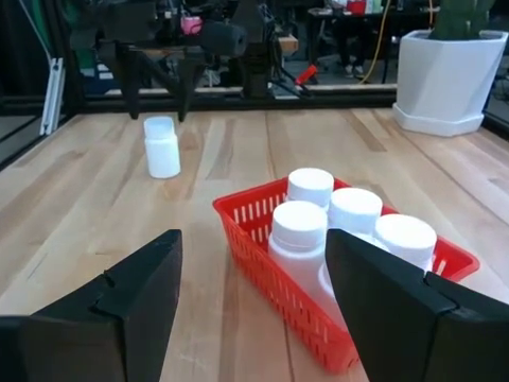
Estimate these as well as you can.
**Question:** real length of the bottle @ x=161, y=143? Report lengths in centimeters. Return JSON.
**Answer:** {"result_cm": 7.4}

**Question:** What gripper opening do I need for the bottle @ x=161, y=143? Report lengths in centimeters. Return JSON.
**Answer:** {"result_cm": 4.0}

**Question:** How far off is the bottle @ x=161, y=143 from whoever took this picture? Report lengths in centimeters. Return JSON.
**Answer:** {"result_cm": 41.6}

